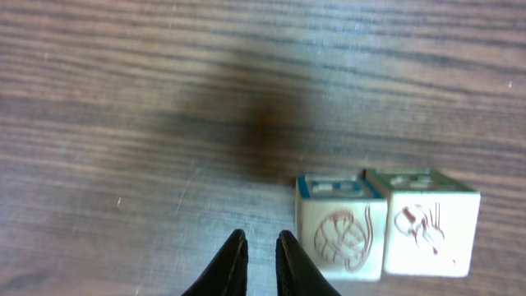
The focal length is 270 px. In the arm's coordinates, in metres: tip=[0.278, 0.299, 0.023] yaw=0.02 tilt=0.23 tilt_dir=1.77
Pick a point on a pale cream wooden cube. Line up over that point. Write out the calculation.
Pale cream wooden cube: pixel (340, 205)
Where the gripper would land: (263, 208)
Offset right in the picture ≈ 0.027 m
Offset up in the picture ≈ 0.016 m
Picture right, in the arm's axes = (cos(yaw), sin(yaw)) = (cos(0.02), sin(0.02)) = (1.000, 0.020)
Picture up, in the arm's axes = (-sin(yaw), cos(yaw)) = (-0.020, 1.000)
Move = offset right × picture right + offset up × picture up = 0.027 × (1.000, 0.020) + 0.016 × (-0.020, 1.000) = (0.027, 0.017) m
Target = tip + move = (0.278, 0.299) + (0.027, 0.017) = (0.305, 0.316) m
Length of the move = √(0.027² + 0.017²) = 0.032 m
Lined up to begin with (within 0.02 m)? 0.032 ≥ 0.02, so no
